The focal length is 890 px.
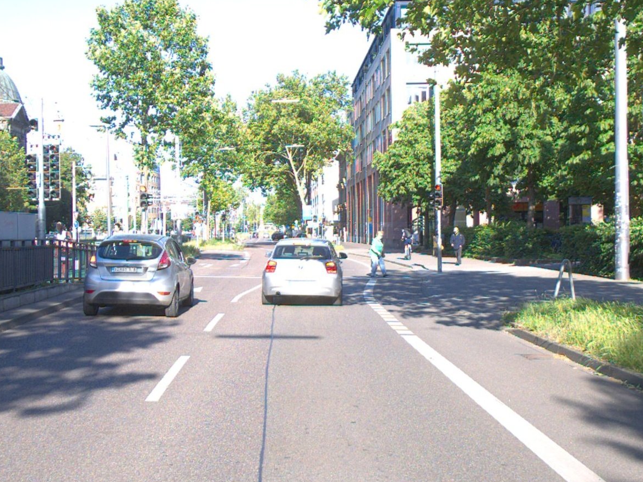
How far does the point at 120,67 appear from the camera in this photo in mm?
36274

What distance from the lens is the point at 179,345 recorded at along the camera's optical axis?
12.3 meters

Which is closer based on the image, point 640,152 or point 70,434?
point 70,434

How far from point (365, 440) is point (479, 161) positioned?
120 ft

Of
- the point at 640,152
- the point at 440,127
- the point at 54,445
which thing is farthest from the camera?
the point at 440,127

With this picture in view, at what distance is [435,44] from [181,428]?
774cm

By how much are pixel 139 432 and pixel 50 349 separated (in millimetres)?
5001

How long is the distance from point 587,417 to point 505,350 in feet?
14.8

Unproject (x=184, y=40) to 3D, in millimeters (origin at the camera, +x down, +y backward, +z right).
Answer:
(-8150, -37829, -5854)

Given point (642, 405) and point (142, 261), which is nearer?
point (642, 405)

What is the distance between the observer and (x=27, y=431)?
22.1 ft

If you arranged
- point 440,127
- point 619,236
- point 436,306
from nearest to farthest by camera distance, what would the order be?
point 436,306 → point 619,236 → point 440,127

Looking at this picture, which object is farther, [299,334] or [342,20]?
[299,334]

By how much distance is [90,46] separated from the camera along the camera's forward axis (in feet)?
128

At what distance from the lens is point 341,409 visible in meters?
7.84

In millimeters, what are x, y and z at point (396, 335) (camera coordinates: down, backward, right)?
(1388, -13787, 1150)

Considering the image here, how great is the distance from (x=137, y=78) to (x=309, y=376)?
1117 inches

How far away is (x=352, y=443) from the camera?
21.3 feet

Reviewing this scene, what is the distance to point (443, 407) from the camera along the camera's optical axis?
804 cm

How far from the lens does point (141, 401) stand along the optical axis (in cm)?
814

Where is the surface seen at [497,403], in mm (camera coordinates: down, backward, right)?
(1430, -8260, 1630)

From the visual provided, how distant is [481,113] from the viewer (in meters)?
40.3

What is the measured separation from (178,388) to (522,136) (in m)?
32.4
